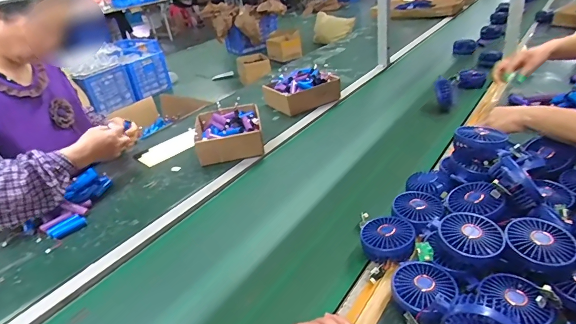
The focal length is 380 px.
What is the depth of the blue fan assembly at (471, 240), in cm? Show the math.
Edge pixels: (438, 240), (505, 240)
Physical size ≈ 9.9 cm
Size in the image = 505 - 438 = 67 px
Depth = focal length × physical size / size in the image = 380 × 9.9 / 67 = 56.1 cm
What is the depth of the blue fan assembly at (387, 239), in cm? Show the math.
Edge pixels: (360, 239), (415, 239)
Physical size ≈ 9.2 cm
Size in the image = 415 - 360 = 55 px
Depth = focal length × physical size / size in the image = 380 × 9.2 / 55 = 63.6 cm
